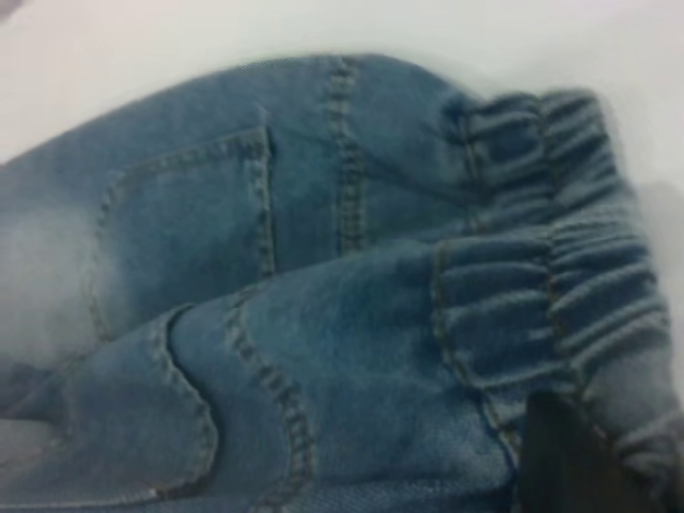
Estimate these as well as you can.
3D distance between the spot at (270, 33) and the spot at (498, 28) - 10.0 cm.
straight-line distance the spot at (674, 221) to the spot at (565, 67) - 5.8 cm.
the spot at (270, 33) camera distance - 27.2 cm.
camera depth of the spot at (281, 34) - 26.9 cm.
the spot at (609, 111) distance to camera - 19.8 cm.
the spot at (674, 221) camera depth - 18.6 cm.
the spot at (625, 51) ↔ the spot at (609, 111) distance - 1.8 cm.
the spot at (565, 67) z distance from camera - 20.4 cm.
